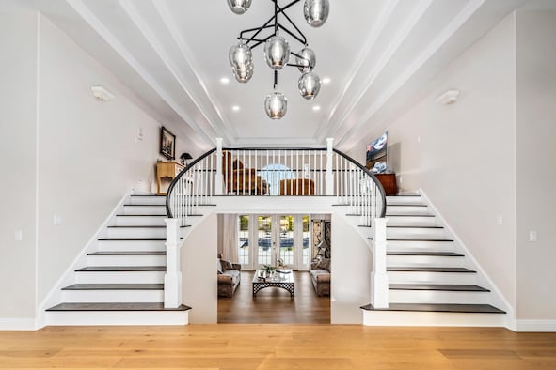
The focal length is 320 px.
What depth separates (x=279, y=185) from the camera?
597 cm

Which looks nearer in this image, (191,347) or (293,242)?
(191,347)

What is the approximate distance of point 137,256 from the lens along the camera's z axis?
446 centimetres

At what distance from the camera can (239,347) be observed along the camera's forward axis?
2.89 meters

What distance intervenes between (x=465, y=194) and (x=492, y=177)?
2.22 feet

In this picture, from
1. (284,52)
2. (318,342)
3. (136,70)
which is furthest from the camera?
(136,70)

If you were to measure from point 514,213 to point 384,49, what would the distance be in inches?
107

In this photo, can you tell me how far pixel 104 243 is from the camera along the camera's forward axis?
4698 millimetres

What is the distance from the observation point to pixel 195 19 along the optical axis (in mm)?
4104

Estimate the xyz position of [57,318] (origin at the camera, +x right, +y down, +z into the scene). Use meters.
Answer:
(-2.35, 1.43, 3.45)

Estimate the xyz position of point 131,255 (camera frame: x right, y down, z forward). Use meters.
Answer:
(-2.03, 0.98, 4.46)

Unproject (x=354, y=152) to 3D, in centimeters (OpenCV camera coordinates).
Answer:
(257, -109, 1093)

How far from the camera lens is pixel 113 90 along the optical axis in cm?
505

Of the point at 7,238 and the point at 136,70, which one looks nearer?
the point at 7,238

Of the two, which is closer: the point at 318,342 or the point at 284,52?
the point at 284,52

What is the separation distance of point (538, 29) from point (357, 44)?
210 cm

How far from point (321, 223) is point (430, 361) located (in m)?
8.40

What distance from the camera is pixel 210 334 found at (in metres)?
3.20

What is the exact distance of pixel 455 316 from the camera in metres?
3.51

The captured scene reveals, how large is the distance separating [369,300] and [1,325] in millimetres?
4820

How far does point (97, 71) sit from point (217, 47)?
173 cm

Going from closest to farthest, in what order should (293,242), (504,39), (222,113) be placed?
(504,39) < (222,113) < (293,242)

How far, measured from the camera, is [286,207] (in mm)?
5469
